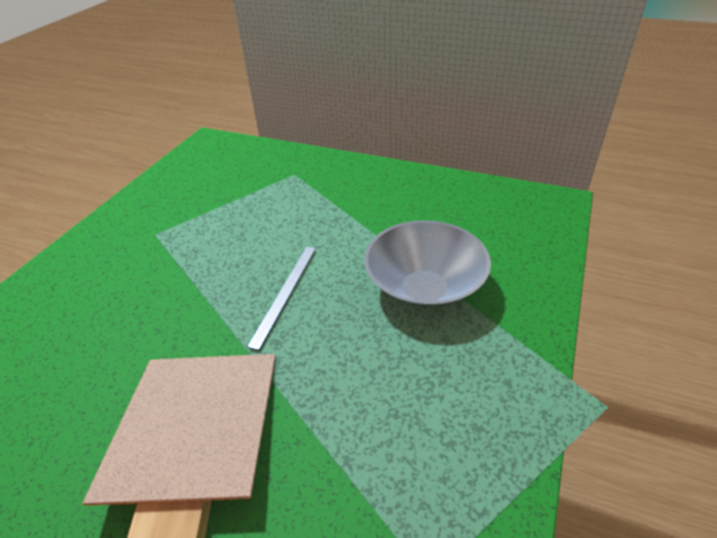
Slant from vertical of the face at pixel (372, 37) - 0 degrees
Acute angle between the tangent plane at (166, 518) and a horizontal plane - 0 degrees
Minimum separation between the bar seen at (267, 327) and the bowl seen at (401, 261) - 99 mm
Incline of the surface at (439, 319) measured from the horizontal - 0 degrees
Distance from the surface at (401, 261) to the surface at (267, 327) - 199 mm
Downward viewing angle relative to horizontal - 42 degrees
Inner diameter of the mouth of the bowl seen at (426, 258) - 148 mm
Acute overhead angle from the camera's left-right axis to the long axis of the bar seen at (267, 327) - 73 degrees
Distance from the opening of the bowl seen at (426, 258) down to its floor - 48 mm
